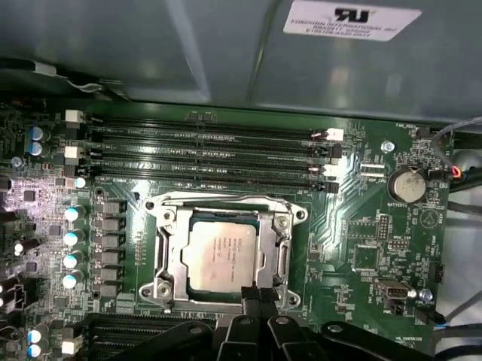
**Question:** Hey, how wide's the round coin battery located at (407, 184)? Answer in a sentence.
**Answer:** Edge to edge, the round coin battery located at (407, 184) spans 0.9 in.

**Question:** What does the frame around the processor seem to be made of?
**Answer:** It seems to be made of silvery metal.

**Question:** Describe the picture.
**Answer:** A black gripper reaches in over a green circuit board with a processor in its socket, long memory slots and a round battery, inside a grey case.

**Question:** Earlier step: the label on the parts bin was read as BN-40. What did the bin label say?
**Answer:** BN-40

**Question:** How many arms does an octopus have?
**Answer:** An octopus has eight arms.

